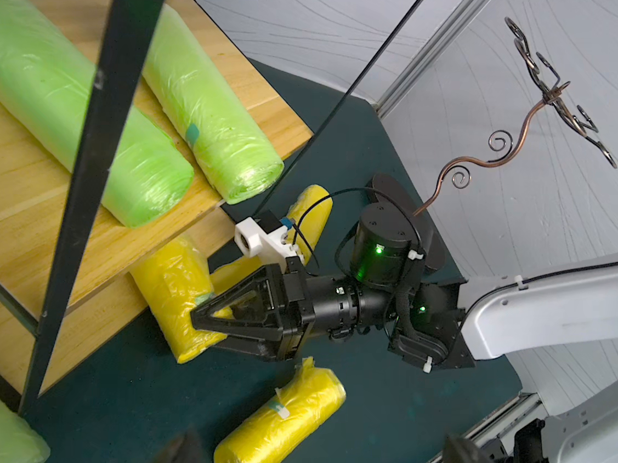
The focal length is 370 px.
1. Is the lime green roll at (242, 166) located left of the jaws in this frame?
yep
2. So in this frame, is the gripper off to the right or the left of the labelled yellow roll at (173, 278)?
right
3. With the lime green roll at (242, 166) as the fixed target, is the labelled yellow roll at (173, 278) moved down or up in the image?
up
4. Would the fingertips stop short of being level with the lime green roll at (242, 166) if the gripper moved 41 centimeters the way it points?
nope
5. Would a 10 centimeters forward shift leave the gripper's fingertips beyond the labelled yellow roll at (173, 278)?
nope
